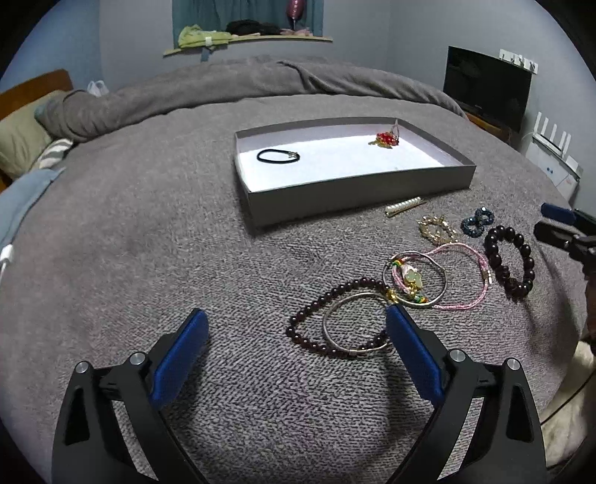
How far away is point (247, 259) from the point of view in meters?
0.173

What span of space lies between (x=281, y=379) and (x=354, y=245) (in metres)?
0.115

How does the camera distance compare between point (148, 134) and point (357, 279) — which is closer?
point (357, 279)

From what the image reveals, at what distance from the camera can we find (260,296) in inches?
5.80

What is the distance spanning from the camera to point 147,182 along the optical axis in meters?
0.267

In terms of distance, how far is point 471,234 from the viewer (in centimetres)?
18.6

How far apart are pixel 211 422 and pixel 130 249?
176mm

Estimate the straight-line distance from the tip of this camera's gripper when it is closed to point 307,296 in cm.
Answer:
1.8

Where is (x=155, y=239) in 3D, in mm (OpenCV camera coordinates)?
(-137, -6, 190)

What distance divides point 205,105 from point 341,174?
59.4 centimetres

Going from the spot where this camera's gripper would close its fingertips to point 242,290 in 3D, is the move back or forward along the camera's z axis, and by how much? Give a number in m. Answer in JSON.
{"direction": "forward", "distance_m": 0.020}

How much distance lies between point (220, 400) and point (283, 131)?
0.341 metres

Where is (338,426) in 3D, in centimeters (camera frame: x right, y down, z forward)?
(2.0, 8.9, 8.7)

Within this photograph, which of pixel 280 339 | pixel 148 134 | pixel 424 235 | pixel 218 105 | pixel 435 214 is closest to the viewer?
pixel 280 339

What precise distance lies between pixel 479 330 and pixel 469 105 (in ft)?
5.790

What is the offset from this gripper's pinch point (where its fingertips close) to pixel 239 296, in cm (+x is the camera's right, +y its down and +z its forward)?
(-3.9, -0.1, 1.5)

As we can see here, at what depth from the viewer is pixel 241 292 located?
0.149m

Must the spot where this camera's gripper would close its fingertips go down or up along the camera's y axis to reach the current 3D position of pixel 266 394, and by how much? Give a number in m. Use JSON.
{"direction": "down", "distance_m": 0.041}

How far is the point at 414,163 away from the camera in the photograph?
0.288m

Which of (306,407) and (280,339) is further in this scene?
(280,339)

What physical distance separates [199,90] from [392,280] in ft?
2.571

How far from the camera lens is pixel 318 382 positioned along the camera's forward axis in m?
0.104

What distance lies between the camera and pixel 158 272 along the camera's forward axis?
16.0cm

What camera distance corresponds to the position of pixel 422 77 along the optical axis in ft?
4.738

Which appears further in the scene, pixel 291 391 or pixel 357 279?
pixel 357 279

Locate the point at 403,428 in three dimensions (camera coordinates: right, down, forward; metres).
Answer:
(0.055, 0.095, 0.081)

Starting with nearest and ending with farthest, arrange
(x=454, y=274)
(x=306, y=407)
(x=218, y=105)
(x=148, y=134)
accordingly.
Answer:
1. (x=306, y=407)
2. (x=454, y=274)
3. (x=148, y=134)
4. (x=218, y=105)
